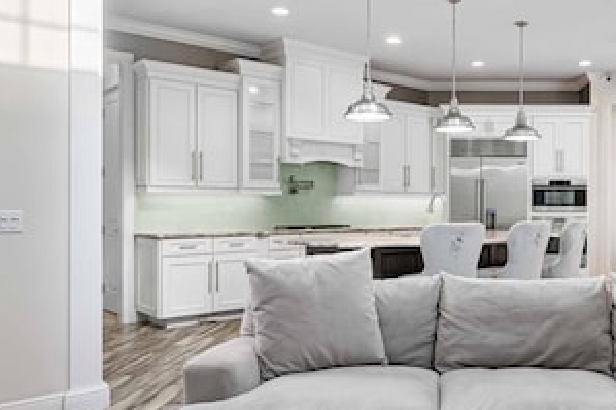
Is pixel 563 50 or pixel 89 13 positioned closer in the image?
pixel 89 13

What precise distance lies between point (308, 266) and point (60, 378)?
1.69m

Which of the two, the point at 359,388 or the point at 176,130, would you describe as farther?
the point at 176,130

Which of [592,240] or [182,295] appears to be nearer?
[182,295]

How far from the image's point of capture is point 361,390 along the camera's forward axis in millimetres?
2177

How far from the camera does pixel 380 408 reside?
202 centimetres

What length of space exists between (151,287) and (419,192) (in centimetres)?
336

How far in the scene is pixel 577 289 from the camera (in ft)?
8.28

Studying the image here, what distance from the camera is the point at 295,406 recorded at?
2.08 m

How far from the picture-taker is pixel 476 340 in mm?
2536

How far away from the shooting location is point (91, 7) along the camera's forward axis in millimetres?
3614

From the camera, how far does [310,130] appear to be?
656cm

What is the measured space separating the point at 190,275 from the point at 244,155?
1258 millimetres

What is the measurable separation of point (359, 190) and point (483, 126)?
1860 millimetres

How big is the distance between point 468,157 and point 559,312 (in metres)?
5.25

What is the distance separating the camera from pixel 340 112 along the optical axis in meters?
6.78

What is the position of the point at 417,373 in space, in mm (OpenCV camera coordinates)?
(445, 682, 2439)

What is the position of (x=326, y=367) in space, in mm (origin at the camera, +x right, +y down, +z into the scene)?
(89, 655, 2516)

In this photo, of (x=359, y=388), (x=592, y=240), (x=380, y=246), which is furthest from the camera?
(x=592, y=240)

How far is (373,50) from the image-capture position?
262 inches

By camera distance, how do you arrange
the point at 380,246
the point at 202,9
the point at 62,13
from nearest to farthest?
the point at 62,13 < the point at 380,246 < the point at 202,9

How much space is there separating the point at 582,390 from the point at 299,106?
4.83m

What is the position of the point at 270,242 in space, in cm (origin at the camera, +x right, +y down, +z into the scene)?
(-32, 37, 632)
